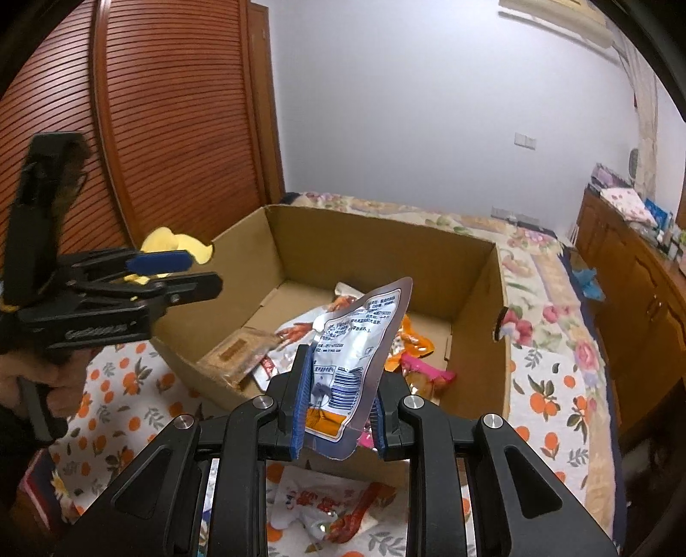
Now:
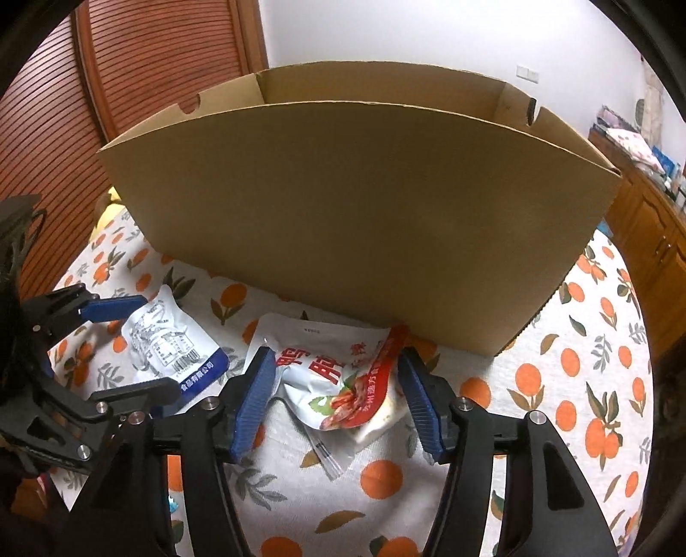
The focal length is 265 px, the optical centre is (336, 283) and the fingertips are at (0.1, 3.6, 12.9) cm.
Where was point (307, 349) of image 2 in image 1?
[316, 492]
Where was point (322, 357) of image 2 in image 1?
[325, 499]
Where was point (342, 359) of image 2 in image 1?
[338, 499]
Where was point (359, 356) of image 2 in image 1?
[349, 498]
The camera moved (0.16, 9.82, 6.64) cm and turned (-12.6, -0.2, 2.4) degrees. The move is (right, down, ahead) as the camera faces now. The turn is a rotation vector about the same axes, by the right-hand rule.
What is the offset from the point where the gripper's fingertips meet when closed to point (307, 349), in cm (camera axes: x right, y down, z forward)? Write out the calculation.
Match in image 1: (316, 492)
Lens distortion: too large to triangulate
Depth ≈ 13.7 cm
Right of the camera = (x - centre x) * depth / focal length = (307 - 336) * 13.7 / 265 = -1.5 cm
Down from the camera = (y - centre y) * depth / focal length = (349 - 283) * 13.7 / 265 = 3.4 cm
Offset = (right, down, depth) - fingertips = (-1.5, 3.4, 13.7) - (0.1, 3.6, 12.9) = (-1.6, -0.2, 0.8) cm
Between the fingers? maybe
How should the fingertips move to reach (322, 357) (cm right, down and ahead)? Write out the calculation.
Match in image 1: (325, 499)
Lens distortion: too large to triangulate
Depth ≈ 13.1 cm
Right of the camera = (x - centre x) * depth / focal length = (322 - 336) * 13.1 / 265 = -0.7 cm
Down from the camera = (y - centre y) * depth / focal length = (357 - 283) * 13.1 / 265 = 3.7 cm
Offset = (right, down, depth) - fingertips = (-0.7, 3.7, 13.1) - (0.1, 3.6, 12.9) = (-0.8, 0.1, 0.2) cm
Between the fingers? yes
